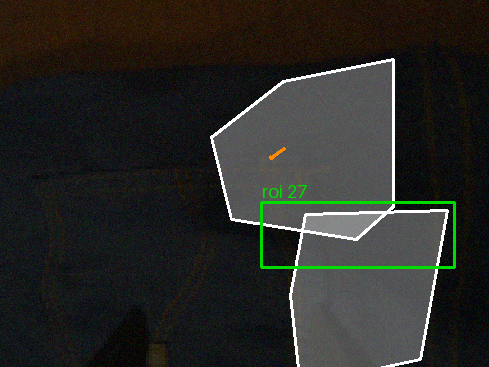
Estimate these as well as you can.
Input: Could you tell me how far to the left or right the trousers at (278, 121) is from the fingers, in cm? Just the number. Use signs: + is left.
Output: -1.6
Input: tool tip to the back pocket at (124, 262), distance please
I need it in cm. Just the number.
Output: 6.8
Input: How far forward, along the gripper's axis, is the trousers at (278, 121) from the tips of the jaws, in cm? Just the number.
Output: 2.4
